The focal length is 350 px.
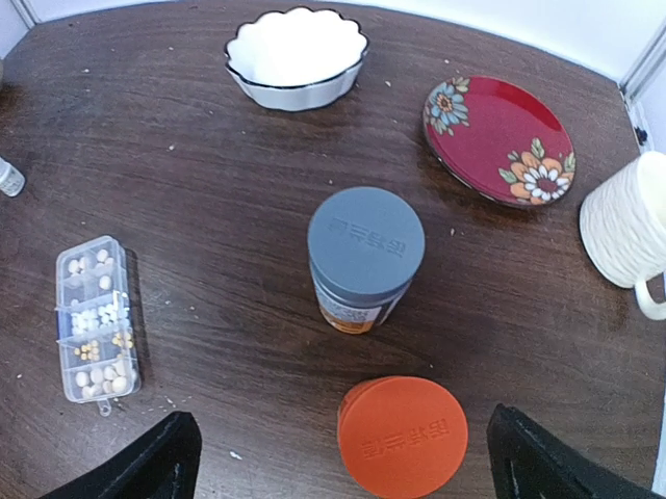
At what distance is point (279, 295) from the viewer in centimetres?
25.3

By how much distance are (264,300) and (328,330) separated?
1.99 inches

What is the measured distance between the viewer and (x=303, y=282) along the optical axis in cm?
25.7

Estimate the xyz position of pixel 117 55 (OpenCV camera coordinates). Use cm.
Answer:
(-30.7, -26.6, 37.4)

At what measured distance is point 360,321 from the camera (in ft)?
0.641

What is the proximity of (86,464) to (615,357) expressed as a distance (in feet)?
1.476

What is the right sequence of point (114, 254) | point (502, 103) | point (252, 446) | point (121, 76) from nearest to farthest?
point (252, 446)
point (114, 254)
point (502, 103)
point (121, 76)

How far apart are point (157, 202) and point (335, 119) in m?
0.179

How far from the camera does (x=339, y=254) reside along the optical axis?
14.9 cm

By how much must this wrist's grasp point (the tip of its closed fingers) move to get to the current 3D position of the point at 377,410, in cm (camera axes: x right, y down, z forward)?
(1.3, 0.8, 3.3)

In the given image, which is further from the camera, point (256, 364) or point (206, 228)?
point (206, 228)

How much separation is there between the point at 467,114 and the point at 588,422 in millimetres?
299

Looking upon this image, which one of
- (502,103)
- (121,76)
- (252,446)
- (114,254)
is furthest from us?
(121,76)

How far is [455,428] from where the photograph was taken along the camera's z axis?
0.401 feet

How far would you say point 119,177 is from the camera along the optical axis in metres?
0.294

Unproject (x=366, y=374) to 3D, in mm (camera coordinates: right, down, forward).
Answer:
(20, 88, 231)

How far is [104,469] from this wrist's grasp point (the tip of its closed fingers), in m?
0.065

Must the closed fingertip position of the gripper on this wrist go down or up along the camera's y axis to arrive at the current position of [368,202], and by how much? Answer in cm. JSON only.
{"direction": "up", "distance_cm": 7.5}

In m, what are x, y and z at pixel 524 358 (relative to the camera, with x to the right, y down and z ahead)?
(0.142, 0.085, 0.234)

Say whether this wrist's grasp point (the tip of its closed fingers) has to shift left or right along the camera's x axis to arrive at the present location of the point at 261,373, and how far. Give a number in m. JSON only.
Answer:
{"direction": "left", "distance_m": 0.055}

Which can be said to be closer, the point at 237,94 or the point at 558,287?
the point at 558,287

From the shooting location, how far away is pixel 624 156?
314 mm

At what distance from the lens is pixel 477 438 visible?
21.2 cm

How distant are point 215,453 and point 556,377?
0.852 feet

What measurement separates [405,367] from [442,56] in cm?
33.9

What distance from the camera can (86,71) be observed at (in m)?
0.366

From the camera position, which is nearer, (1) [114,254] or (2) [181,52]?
(1) [114,254]
